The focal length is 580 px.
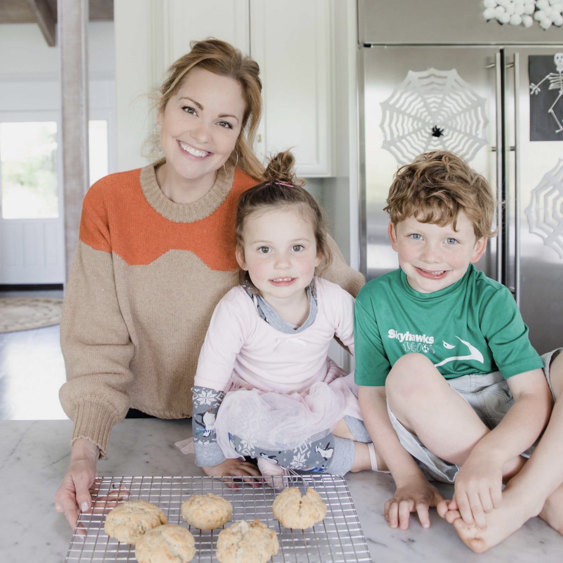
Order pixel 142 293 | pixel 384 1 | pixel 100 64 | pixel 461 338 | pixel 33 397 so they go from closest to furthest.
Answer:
pixel 461 338, pixel 142 293, pixel 384 1, pixel 33 397, pixel 100 64

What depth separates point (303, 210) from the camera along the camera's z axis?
1264 mm

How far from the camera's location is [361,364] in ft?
3.96

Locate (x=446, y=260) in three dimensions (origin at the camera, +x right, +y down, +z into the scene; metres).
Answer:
(0.32, -0.04, 1.12)

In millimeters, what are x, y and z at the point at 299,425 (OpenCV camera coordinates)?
(34, 267, 1087)

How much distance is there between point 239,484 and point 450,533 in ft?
1.27

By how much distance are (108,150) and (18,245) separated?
1.64 metres

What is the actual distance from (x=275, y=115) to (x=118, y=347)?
1.65 metres

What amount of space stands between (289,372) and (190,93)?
2.15 feet

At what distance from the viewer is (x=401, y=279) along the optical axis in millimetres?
1232

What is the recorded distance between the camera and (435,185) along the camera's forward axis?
114 centimetres

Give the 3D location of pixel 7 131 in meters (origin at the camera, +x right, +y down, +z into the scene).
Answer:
(-3.37, -1.85, 7.20)

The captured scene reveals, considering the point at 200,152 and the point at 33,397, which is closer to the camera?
the point at 200,152

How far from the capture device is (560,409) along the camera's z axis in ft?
3.19

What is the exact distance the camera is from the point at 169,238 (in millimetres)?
1407

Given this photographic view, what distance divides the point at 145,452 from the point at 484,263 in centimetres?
177

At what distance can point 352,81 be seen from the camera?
251cm

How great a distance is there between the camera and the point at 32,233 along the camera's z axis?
23.6ft

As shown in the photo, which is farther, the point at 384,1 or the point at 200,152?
the point at 384,1

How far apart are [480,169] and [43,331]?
3.97 meters

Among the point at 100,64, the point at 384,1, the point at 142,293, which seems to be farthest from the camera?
the point at 100,64

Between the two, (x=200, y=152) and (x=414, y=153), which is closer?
(x=200, y=152)

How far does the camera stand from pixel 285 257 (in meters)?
1.22
